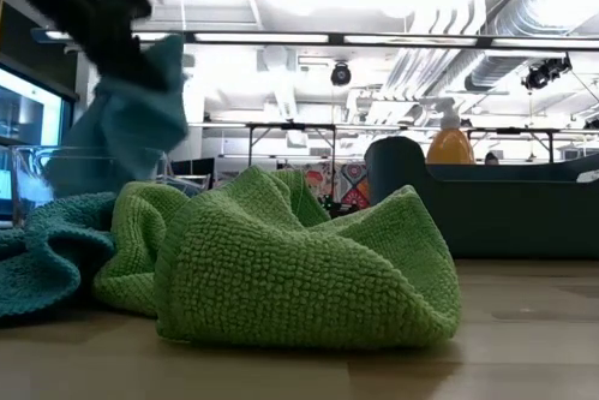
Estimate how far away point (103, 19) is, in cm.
43.0
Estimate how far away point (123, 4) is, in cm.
43.8
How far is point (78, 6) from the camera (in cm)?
47.6
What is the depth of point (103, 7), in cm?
43.0
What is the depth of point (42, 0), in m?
0.467
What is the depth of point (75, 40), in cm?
49.3
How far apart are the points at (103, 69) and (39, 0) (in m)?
0.130
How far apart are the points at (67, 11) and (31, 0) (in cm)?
4.3
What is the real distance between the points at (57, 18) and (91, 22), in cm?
8.5
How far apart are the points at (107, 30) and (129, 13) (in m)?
0.031
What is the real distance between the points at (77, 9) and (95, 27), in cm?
8.1
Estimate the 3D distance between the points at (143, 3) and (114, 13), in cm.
9.0
